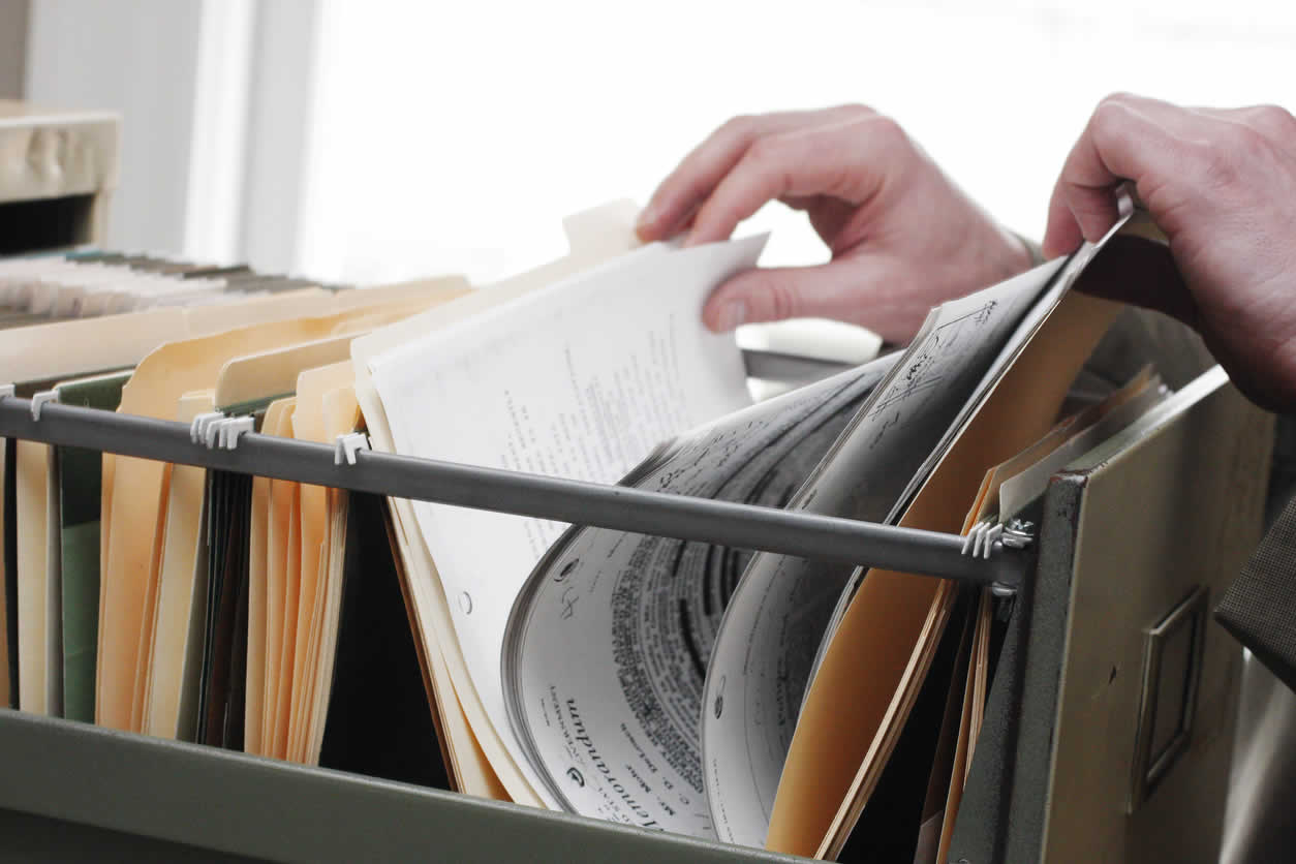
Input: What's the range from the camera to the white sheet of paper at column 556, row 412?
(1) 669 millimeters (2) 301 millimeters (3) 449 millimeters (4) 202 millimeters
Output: (1) 669 millimeters
